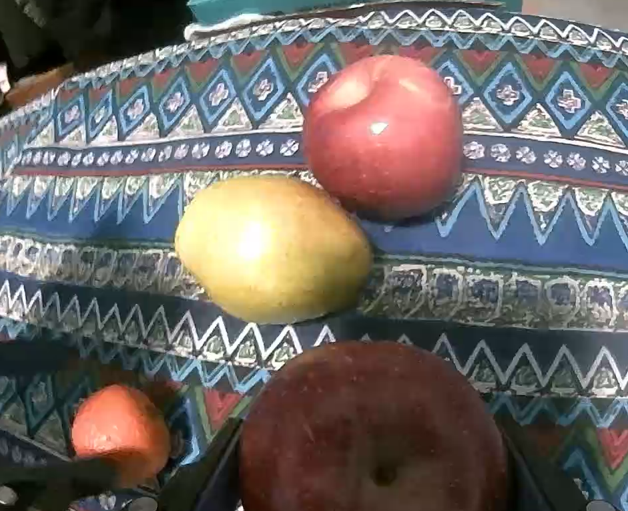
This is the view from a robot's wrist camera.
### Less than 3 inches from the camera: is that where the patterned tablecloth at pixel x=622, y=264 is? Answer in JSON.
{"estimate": false}

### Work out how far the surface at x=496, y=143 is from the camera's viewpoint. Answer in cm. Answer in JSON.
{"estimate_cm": 19.7}

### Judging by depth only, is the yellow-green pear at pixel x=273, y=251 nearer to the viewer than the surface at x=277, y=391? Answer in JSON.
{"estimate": false}

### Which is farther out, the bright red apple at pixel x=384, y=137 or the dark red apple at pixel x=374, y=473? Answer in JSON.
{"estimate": "bright red apple"}

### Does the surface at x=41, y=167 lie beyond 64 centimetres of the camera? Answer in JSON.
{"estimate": false}

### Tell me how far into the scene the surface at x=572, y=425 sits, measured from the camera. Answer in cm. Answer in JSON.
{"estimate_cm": 13.4}

